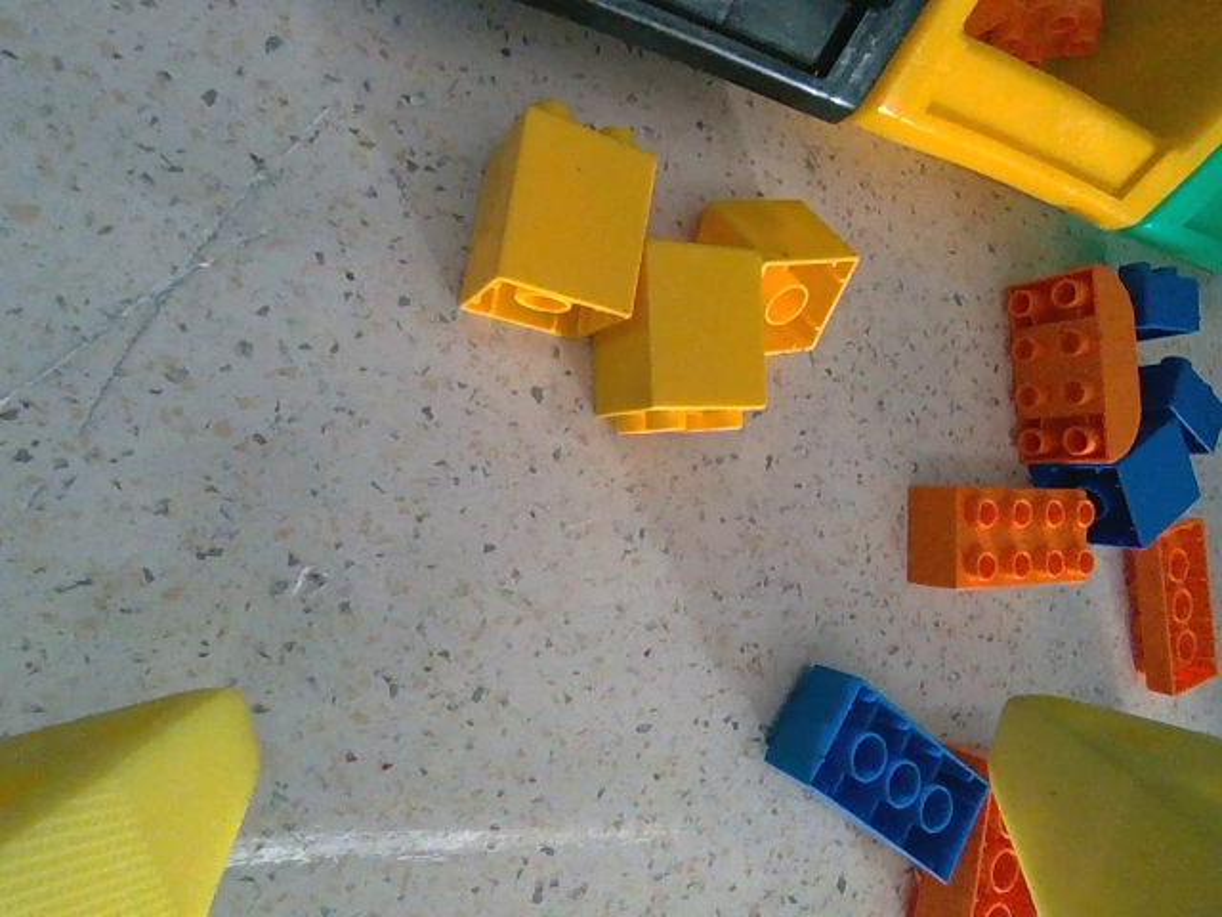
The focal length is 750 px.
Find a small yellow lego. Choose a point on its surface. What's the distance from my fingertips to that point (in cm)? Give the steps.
Where the fingertips would meet: pixel (621, 730), depth ≈ 9.3 cm
Small yellow lego: pixel (562, 218), depth ≈ 15.6 cm
Ahead = object depth - fingertip depth = 15.6 - 9.3 = 6.3 cm
Right of the fingertips ≈ -1.1 cm
Down from the fingertips ≈ -8.4 cm
Distance = √(ahead² + right² + down²) = √(6.3² + (-1.1)² + (-8.4)²) = 10.6 cm
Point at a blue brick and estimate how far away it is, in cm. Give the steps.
Location: (842, 740)
Edges: (850, 814), (912, 724)
Span in the image = √((912 - 850)² + (814 - 724)²) = 109 px
Real span ≈ 3.1 cm
Distance from the camera = focal length · real span / span in the image = 750 · 3.1 / 109 = 21.3 cm
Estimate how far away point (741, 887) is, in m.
0.21
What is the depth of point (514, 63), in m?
0.19
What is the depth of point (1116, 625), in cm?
28.6
